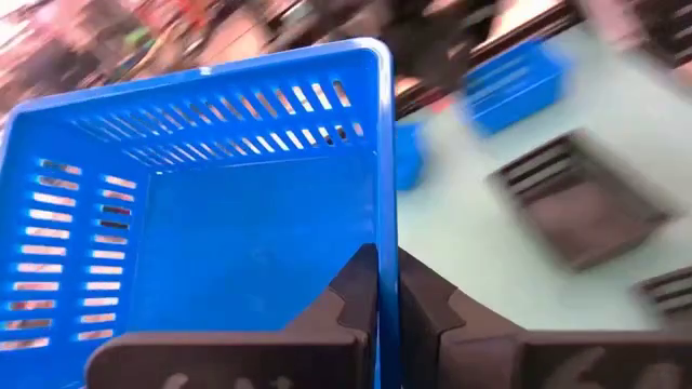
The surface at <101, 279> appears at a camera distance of 18.2 centimetres.
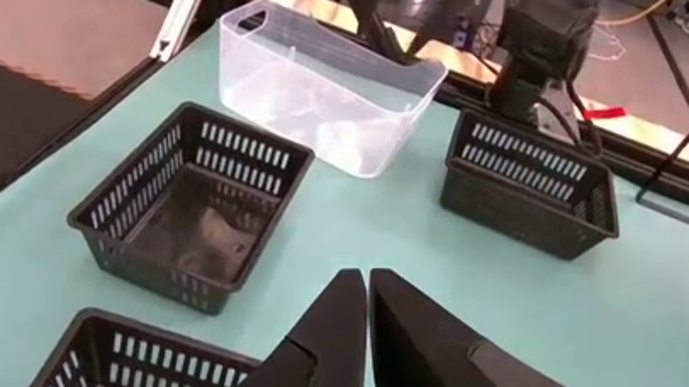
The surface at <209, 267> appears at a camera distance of 38.4 centimetres.
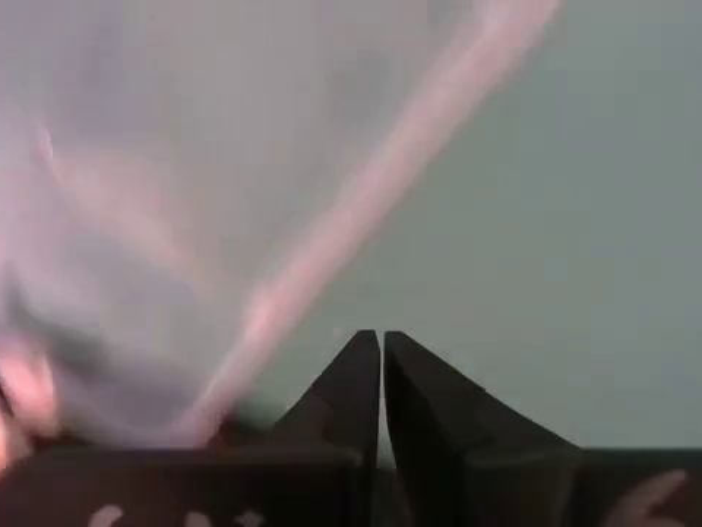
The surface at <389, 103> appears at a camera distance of 17.6 centimetres.
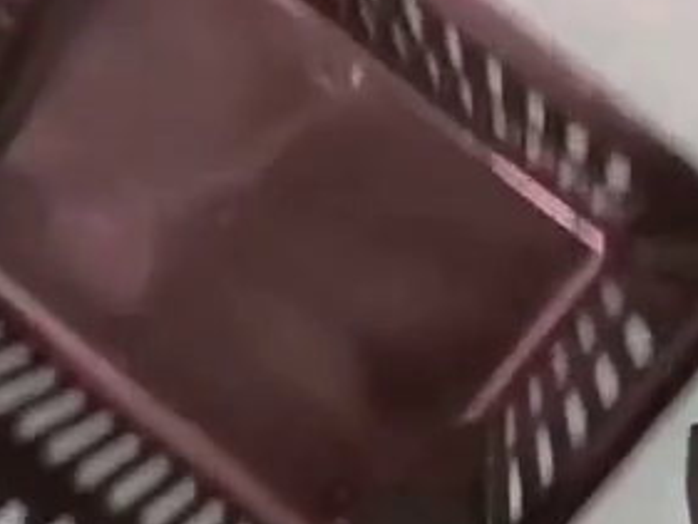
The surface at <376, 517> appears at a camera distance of 7.5 centimetres.
